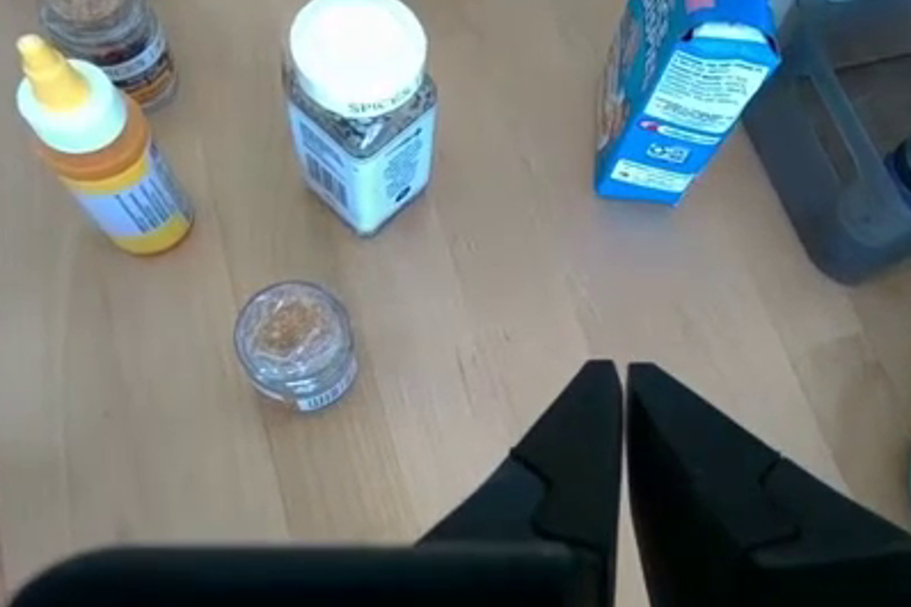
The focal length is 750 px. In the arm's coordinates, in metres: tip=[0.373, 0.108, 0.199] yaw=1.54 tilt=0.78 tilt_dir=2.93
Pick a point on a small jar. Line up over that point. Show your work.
Small jar: at (294, 328)
Where the gripper would land: (491, 514)
Error right in the image ≈ -0.077 m
Error up in the image ≈ 0.055 m
Image right, in the arm's axes = (cos(yaw), sin(yaw)) = (cos(1.54), sin(1.54)) = (0.031, 1.000)
Image up, in the arm's axes = (-sin(yaw), cos(yaw)) = (-1.000, 0.031)
Move = error right * image right + error up * image up = -0.077 * (0.031, 1.000) + 0.055 * (-1.000, 0.031) = (-0.057, -0.075) m
New position = tip + move = (0.373, 0.108) + (-0.057, -0.075) = (0.316, 0.033) m
Length of the move = sqrt((-0.057)^2 + (-0.075)^2) = 0.094 m
Lined up already (within 0.02 m)? 0.094 >= 0.02, so no
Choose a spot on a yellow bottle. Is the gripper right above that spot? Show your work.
Yellow bottle: at (90, 124)
Where the gripper would land: (491, 514)
Error right in the image ≈ -0.141 m
Error up in the image ≈ 0.107 m
Image right, in the arm's axes = (cos(yaw), sin(yaw)) = (cos(1.54), sin(1.54)) = (0.031, 1.000)
Image up, in the arm's axes = (-sin(yaw), cos(yaw)) = (-1.000, 0.031)
Move = error right * image right + error up * image up = -0.141 * (0.031, 1.000) + 0.107 * (-1.000, 0.031) = (-0.111, -0.138) m
New position = tip + move = (0.373, 0.108) + (-0.111, -0.138) = (0.262, -0.030) m
Length of the move = sqrt((-0.111)^2 + (-0.138)^2) = 0.177 m
Lined up (within 0.02 m)? 0.177 >= 0.02, so no
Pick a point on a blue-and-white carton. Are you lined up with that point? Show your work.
Blue-and-white carton: at (694, 53)
Where the gripper would land: (491, 514)
Error right in the image ≈ 0.055 m
Error up in the image ≈ 0.148 m
Image right, in the arm's axes = (cos(yaw), sin(yaw)) = (cos(1.54), sin(1.54)) = (0.031, 1.000)
Image up, in the arm's axes = (-sin(yaw), cos(yaw)) = (-1.000, 0.031)
Move = error right * image right + error up * image up = 0.055 * (0.031, 1.000) + 0.148 * (-1.000, 0.031) = (-0.146, 0.060) m
New position = tip + move = (0.373, 0.108) + (-0.146, 0.060) = (0.227, 0.168) m
Length of the move = sqrt((-0.146)^2 + 0.060^2) = 0.158 m
Lined up (within 0.02 m)? 0.158 >= 0.02, so no
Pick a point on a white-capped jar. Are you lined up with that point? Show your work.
White-capped jar: at (360, 85)
Where the gripper would land: (491, 514)
Error right in the image ≈ -0.059 m
Error up in the image ≈ 0.123 m
Image right, in the arm's axes = (cos(yaw), sin(yaw)) = (cos(1.54), sin(1.54)) = (0.031, 1.000)
Image up, in the arm's axes = (-sin(yaw), cos(yaw)) = (-1.000, 0.031)
Move = error right * image right + error up * image up = -0.059 * (0.031, 1.000) + 0.123 * (-1.000, 0.031) = (-0.125, -0.055) m
New position = tip + move = (0.373, 0.108) + (-0.125, -0.055) = (0.248, 0.053) m
Length of the move = sqrt((-0.125)^2 + (-0.055)^2) = 0.137 m
Lined up (within 0.02 m)? 0.137 >= 0.02, so no
